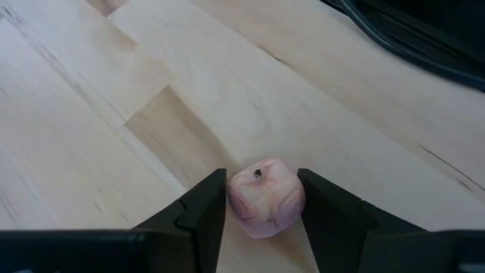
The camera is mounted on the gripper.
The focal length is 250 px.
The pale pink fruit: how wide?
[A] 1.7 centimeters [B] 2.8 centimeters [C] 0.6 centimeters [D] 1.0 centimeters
B
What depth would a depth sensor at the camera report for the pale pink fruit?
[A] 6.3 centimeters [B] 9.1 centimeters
B
